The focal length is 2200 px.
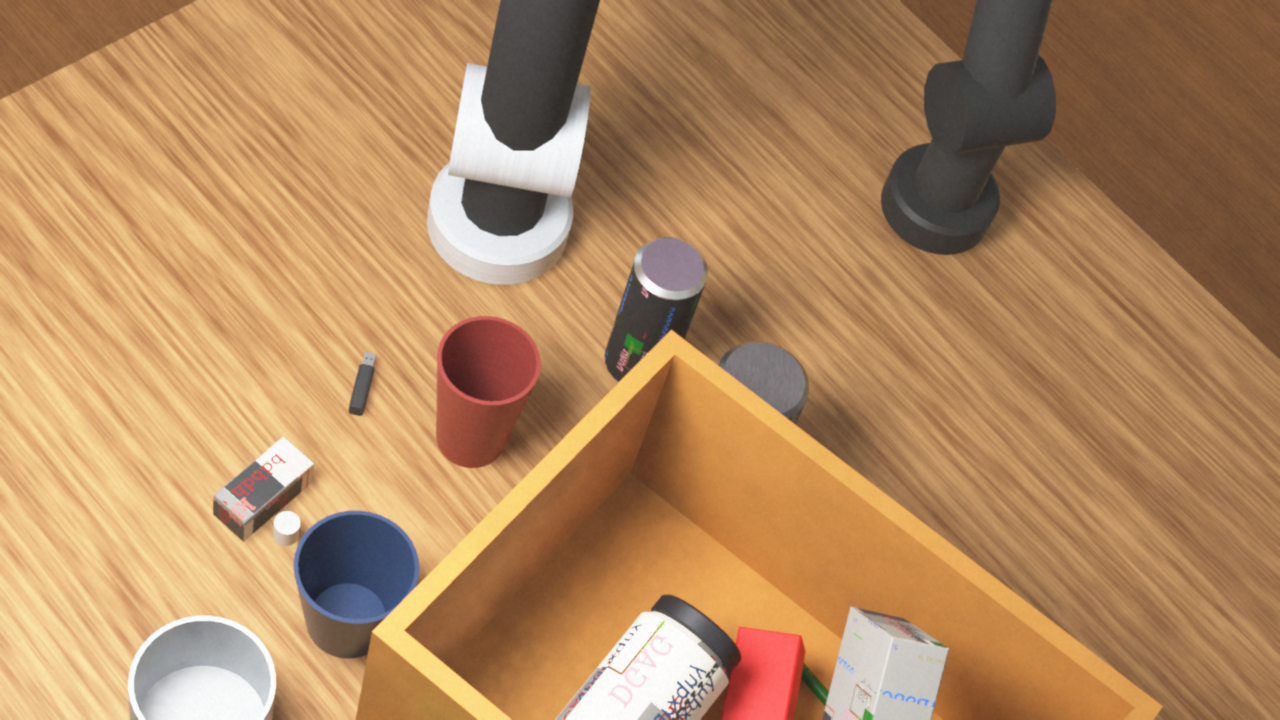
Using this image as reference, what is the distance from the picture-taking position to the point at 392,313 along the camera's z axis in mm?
1640

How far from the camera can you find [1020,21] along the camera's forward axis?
1.583m

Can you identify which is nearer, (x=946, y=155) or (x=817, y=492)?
(x=817, y=492)

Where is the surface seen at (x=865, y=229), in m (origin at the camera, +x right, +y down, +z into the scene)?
(0.181, -0.105, 1.762)

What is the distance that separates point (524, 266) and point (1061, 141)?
1242 millimetres

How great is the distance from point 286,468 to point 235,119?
0.327 meters

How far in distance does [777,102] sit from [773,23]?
85 mm

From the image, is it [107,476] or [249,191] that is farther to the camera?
[249,191]

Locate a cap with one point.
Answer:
(286, 528)

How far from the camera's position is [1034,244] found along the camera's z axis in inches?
70.32

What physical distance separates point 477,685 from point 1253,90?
5.578 ft

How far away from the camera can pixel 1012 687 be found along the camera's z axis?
1.462 metres

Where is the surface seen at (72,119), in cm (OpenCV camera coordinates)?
(-43.3, -18.4, 167.9)

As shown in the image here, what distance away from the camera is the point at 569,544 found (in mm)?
1563

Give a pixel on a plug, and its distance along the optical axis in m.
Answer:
(362, 385), 1.590 m

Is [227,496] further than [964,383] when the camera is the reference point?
No

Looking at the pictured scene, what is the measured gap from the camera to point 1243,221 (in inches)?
106.40

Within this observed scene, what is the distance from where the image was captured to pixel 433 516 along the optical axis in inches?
61.34

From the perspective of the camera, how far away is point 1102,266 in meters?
1.787
